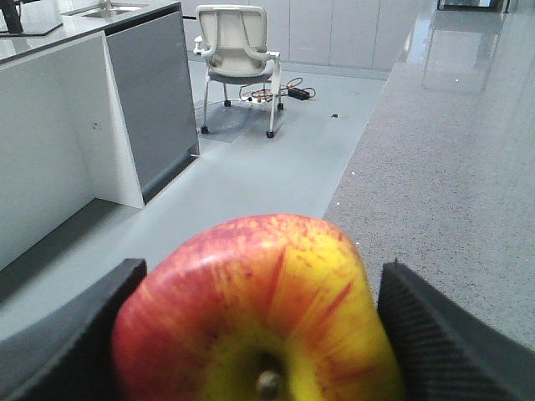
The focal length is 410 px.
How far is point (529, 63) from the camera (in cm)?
145.2
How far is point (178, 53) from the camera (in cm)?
227.3
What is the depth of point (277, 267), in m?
0.09
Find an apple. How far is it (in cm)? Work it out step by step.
Pixel: (252, 276)
Opposite edges: (121, 307), (375, 307)
Span in pixels = 375 − 121 = 254 px
Actual span ≈ 5.9 cm
Distance = focal length × actual span / span in pixels = 410 × 5.9 / 254 = 9.5 cm
